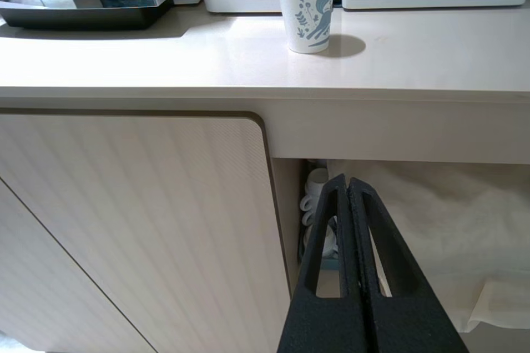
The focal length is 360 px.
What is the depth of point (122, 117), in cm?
44.0
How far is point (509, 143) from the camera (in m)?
0.43
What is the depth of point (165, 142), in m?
0.46
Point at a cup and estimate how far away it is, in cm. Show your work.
Pixel: (309, 37)
Opposite edges: (285, 26), (329, 26)
Span in pixels = 329 - 285 = 44 px
True span: about 5.5 cm
Depth = focal length * true span / span in pixels = 360 * 5.5 / 44 = 45.0 cm
